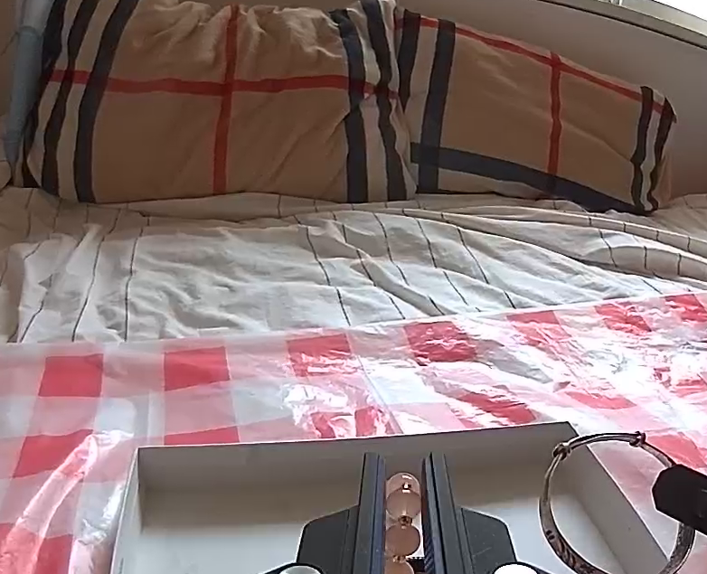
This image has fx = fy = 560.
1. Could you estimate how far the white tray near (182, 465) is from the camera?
The white tray near (182, 465) sits about 32.0 centimetres away.
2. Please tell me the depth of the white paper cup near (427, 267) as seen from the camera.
I can't tell, because I don't see any white paper cup.
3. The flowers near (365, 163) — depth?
I don't see any flowers in this image.
